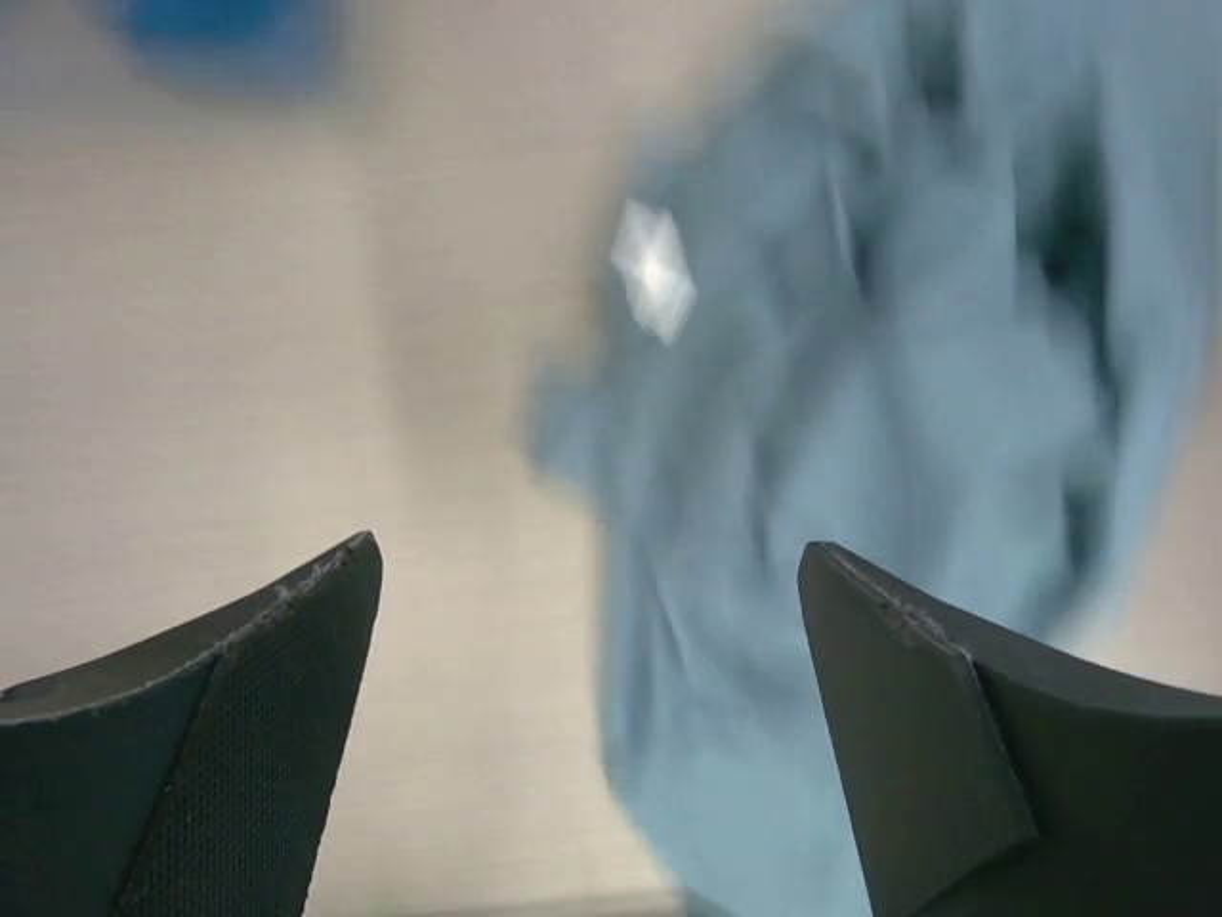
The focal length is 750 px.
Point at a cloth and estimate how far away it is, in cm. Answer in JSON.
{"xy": [990, 342], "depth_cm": 26.4}
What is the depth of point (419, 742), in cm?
35.8
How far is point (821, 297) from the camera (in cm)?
31.9
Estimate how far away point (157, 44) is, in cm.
31.5
